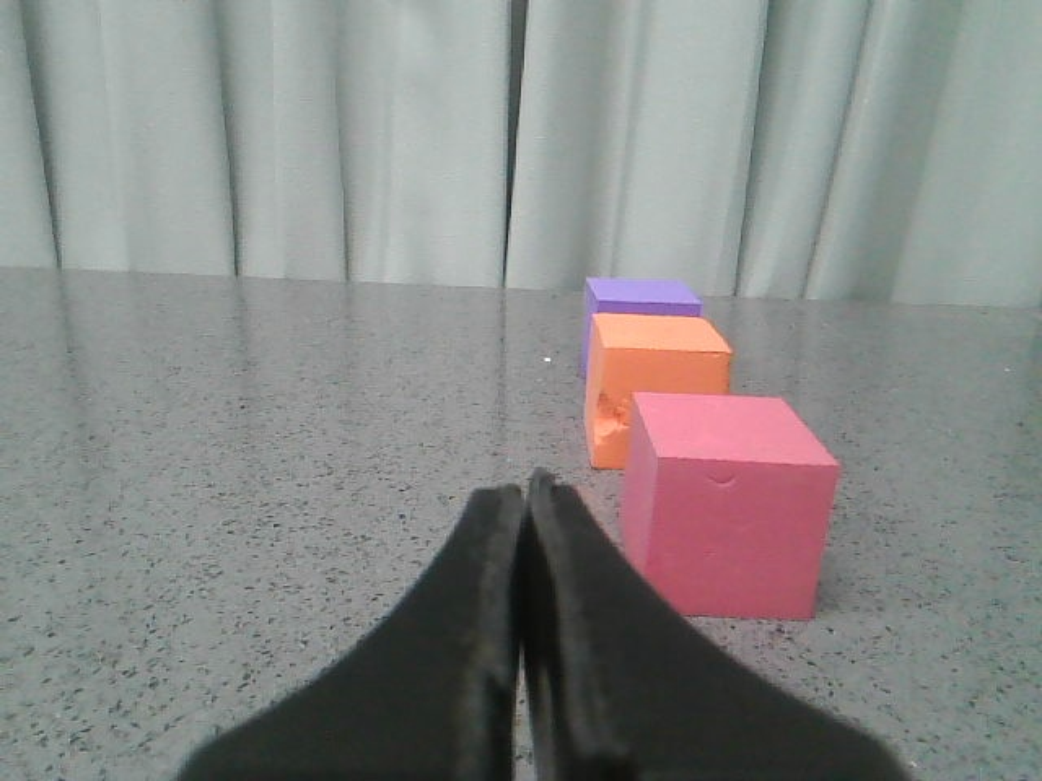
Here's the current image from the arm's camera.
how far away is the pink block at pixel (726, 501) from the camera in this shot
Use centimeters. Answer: 26.1 cm
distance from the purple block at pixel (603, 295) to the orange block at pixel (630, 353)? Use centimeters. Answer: 11.0 cm
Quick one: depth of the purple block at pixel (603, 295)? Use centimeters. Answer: 46.7 cm
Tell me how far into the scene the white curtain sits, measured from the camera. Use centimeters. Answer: 69.0 cm
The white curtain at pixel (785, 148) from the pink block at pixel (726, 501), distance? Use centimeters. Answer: 50.9 cm
